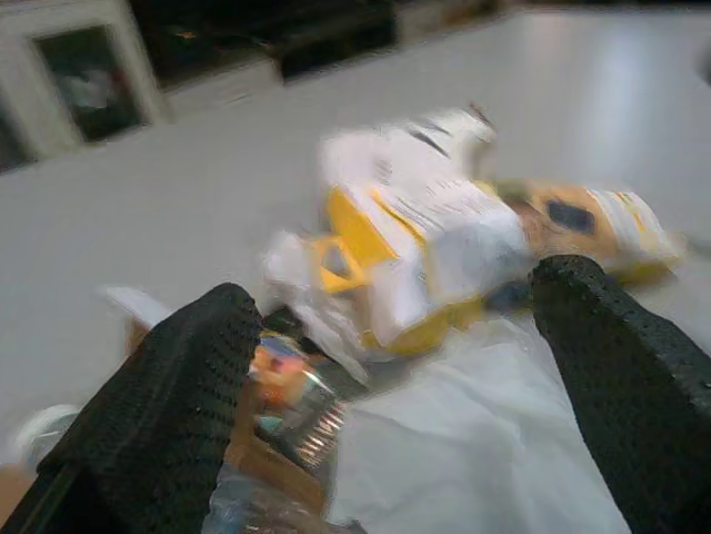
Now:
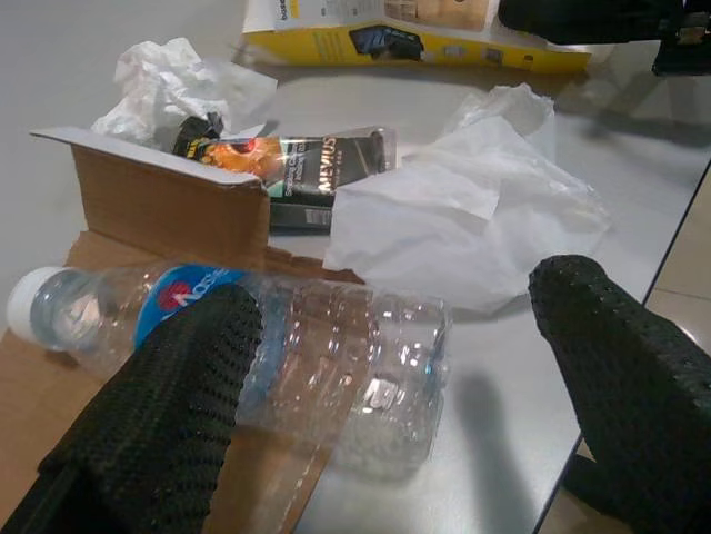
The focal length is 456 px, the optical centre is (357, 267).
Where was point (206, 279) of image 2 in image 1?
hidden
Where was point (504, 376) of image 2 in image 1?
out of view
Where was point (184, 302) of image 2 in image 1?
hidden
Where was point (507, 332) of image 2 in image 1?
out of view
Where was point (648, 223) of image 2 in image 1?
hidden
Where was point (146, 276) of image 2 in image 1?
hidden
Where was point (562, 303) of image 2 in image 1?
on the gripper
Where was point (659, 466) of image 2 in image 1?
on the gripper
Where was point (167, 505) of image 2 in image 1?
on the gripper
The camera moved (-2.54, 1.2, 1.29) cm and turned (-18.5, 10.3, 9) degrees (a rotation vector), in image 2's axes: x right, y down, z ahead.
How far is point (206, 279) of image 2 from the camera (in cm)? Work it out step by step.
In image 1: hidden, so can't triangulate
Depth ≈ 14.3 cm
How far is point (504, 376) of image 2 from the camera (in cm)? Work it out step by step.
In image 1: out of view, so can't triangulate
Depth ≈ 16.0 cm
